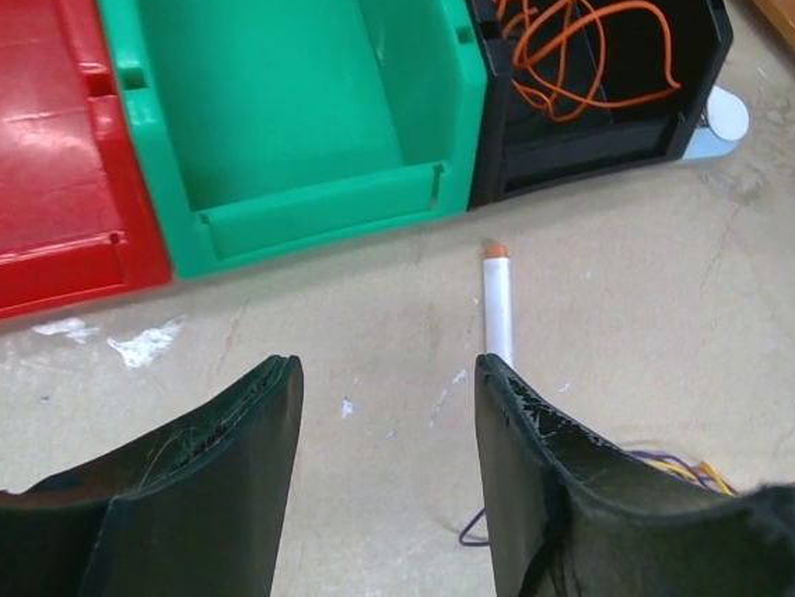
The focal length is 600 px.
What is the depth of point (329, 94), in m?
0.278
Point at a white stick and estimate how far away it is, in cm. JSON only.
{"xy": [497, 264], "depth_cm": 28.5}
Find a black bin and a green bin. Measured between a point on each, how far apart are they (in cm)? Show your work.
Black bin: pixel (538, 154), depth ≈ 25.9 cm
Green bin: pixel (291, 30), depth ≈ 27.7 cm
Difference in the image plane ≈ 12.6 cm
Depth difference = 27.7 - 25.9 = 1.8 cm
Straight-line distance = sqrt(difference in the image plane^2 + depth difference^2) = sqrt(12.6^2 + 1.8^2) = 12.7 cm
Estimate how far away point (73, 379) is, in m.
0.235
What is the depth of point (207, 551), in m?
0.080
